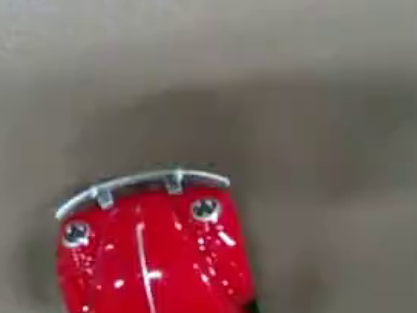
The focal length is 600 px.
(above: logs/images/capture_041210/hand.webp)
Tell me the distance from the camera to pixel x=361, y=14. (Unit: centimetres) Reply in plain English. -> Seen from the camera, pixel x=361, y=14 lies at a depth of 14.5 cm.
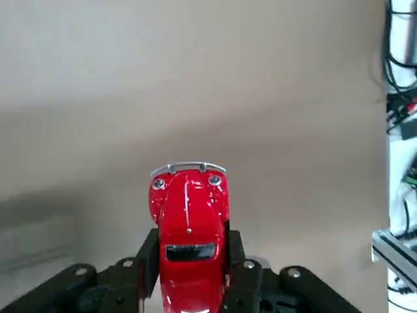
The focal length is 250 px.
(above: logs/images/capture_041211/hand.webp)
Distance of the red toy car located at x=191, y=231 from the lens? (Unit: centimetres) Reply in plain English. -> The red toy car located at x=191, y=231 has a depth from the camera of 12.9 cm.
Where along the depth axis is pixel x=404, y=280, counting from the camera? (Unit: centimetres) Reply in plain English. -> The photo places pixel x=404, y=280 at a depth of 44.0 cm.
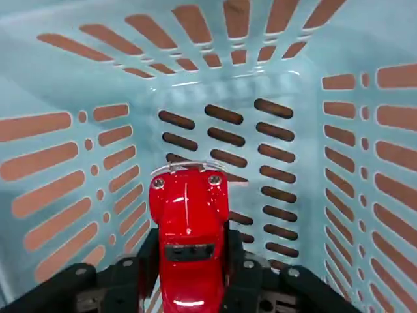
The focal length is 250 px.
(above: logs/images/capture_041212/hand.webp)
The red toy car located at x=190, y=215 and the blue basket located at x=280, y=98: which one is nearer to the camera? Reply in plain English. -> Of the red toy car located at x=190, y=215 and the blue basket located at x=280, y=98, the one in front from the camera's view is the red toy car.
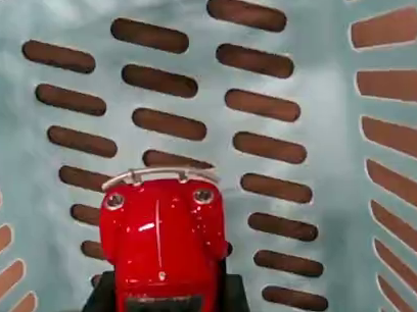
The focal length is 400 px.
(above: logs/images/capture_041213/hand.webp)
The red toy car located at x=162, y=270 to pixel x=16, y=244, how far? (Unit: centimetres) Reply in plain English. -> Straight-line distance, the red toy car located at x=162, y=270 to pixel x=16, y=244: 10.8 cm.
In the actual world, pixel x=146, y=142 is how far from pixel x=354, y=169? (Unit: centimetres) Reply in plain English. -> Between pixel x=146, y=142 and pixel x=354, y=169, the distance is 10.3 cm.
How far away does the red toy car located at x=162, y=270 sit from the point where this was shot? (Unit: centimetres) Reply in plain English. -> From the look of it, the red toy car located at x=162, y=270 is 12.5 cm from the camera.
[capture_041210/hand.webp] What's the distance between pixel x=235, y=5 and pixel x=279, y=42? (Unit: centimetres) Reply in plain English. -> A straight line from pixel x=235, y=5 to pixel x=279, y=42 would be 1.4 cm long.
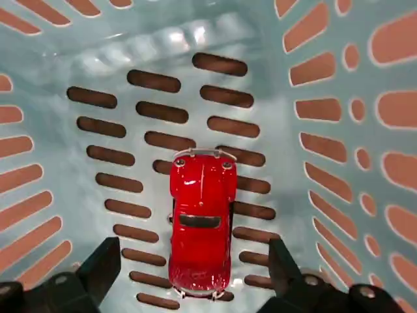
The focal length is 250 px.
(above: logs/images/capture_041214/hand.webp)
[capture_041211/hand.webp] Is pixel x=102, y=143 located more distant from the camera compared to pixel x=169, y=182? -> Yes.
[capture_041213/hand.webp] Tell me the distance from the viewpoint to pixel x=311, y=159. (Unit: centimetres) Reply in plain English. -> The photo places pixel x=311, y=159 at a depth of 20.1 cm.
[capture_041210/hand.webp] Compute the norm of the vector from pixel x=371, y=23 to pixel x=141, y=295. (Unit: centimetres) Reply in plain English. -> Straight-line distance, pixel x=371, y=23 to pixel x=141, y=295: 8.4 cm.
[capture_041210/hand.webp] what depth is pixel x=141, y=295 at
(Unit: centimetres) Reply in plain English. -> The distance from the camera to pixel x=141, y=295 is 13.0 cm.
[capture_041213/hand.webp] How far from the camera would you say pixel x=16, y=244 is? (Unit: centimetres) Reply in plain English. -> Pixel x=16, y=244 appears at a camera distance of 19.5 cm.
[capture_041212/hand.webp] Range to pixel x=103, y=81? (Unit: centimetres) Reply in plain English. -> From the look of it, pixel x=103, y=81 is 17.7 cm from the camera.
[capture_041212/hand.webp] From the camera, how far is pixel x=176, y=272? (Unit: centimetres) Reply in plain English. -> Relative to the camera, pixel x=176, y=272 sits at a depth of 12.8 cm.
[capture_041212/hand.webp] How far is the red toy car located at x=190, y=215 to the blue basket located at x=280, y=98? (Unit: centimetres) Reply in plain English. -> A string stretched from the red toy car located at x=190, y=215 to the blue basket located at x=280, y=98 would measure 15.3 cm.
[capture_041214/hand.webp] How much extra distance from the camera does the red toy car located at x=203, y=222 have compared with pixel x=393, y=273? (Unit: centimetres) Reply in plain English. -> Depth-wise, the red toy car located at x=203, y=222 exceeds pixel x=393, y=273 by 5.6 cm.
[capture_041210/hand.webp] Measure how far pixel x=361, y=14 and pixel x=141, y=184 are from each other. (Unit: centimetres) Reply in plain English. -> Straight-line distance, pixel x=361, y=14 to pixel x=141, y=184: 6.7 cm.
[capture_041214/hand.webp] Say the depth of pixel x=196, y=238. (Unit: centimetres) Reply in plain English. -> In camera coordinates, pixel x=196, y=238 has a depth of 15.4 cm.
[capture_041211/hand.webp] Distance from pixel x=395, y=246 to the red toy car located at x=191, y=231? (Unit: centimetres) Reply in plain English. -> The Euclidean distance from the red toy car located at x=191, y=231 to pixel x=395, y=246 measures 52.3 cm.
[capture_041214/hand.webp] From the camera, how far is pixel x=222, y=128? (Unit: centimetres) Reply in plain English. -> From the look of it, pixel x=222, y=128 is 18.1 cm from the camera.
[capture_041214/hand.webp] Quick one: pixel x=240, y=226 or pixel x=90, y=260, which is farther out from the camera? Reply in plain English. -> Seen from the camera, of pixel x=90, y=260 and pixel x=240, y=226 the further one is pixel x=240, y=226.
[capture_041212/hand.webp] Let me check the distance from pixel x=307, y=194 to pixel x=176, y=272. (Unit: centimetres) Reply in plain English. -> The distance from pixel x=307, y=194 to pixel x=176, y=272 is 17.2 cm.
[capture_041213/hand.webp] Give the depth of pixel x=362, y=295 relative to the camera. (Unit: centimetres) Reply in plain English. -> Along the camera's viewing axis, pixel x=362, y=295 is 21.1 cm out.
